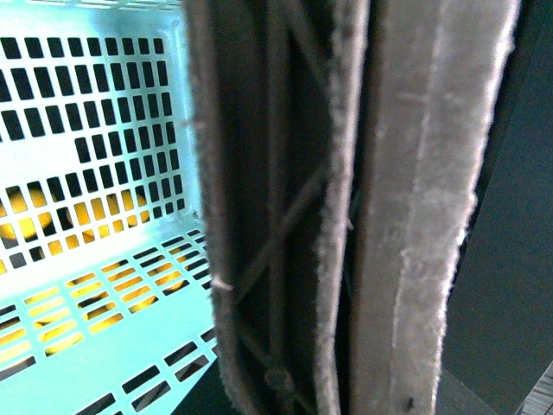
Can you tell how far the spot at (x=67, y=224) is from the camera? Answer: 29.4 centimeters
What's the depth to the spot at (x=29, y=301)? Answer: 27.2 centimeters
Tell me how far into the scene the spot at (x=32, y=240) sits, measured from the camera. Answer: 27.8 centimeters
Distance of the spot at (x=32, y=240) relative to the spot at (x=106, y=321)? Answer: 9.3 centimeters
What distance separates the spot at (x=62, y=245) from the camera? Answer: 29.4 centimeters
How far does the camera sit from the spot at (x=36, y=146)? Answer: 25.8 centimeters
